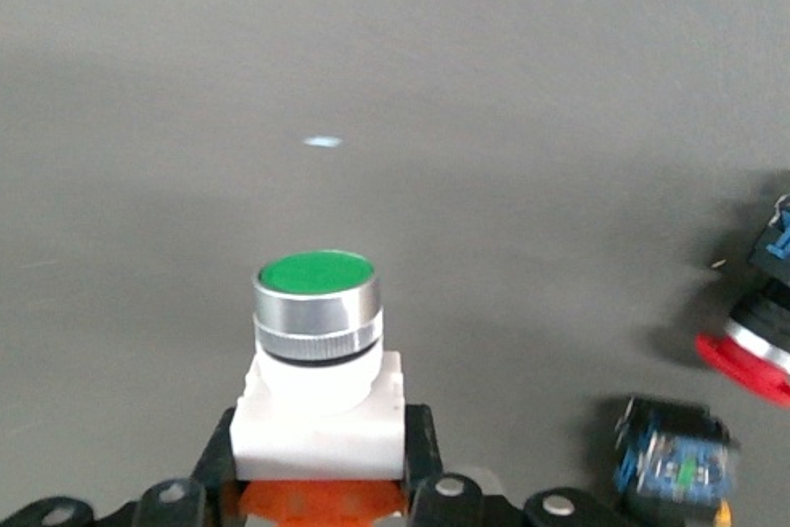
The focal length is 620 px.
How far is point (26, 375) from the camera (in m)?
0.273
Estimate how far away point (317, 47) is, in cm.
21.5
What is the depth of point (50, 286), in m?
0.257
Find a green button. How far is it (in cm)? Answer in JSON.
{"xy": [315, 273], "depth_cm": 12.8}
